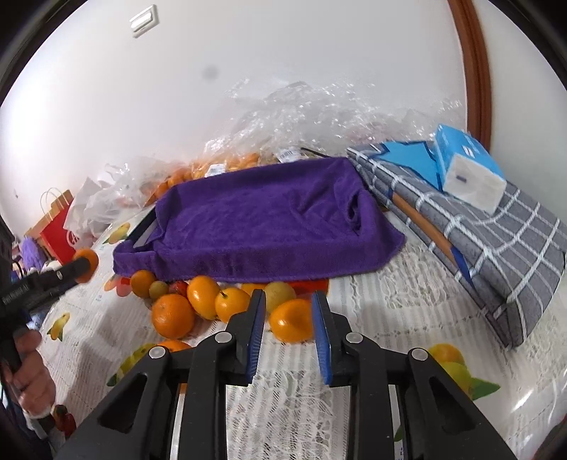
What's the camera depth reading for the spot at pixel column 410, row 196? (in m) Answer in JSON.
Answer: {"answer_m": 0.195}
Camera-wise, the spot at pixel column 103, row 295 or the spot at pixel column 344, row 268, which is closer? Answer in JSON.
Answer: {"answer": "spot at pixel column 344, row 268"}
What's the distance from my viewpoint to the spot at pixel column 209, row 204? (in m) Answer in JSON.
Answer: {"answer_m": 0.352}
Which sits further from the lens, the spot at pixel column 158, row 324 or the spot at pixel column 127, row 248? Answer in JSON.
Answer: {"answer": "spot at pixel column 127, row 248"}
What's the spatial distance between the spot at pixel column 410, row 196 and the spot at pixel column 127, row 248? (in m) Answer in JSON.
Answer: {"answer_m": 0.361}
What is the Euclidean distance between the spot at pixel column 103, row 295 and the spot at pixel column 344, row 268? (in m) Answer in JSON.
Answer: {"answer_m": 0.329}
